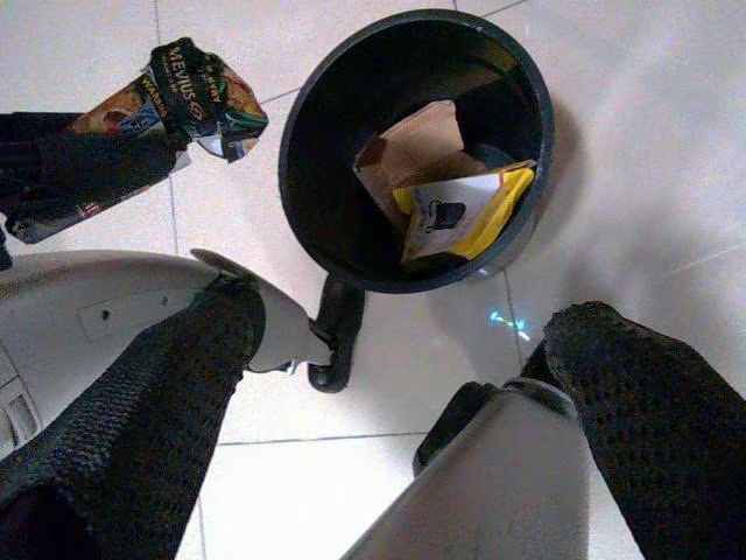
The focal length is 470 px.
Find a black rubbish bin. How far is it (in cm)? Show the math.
Pixel: (413, 58)
Edge pixels: (281, 151), (550, 151)
Span in pixels = 550 - 281 = 269 px
Physical span ≈ 25.4 cm
Distance from the camera = focal length * physical span / span in pixels = 470 * 25.4 / 269 = 44.4 cm
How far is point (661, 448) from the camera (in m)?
0.069
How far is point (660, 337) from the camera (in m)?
0.078
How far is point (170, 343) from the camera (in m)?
0.076
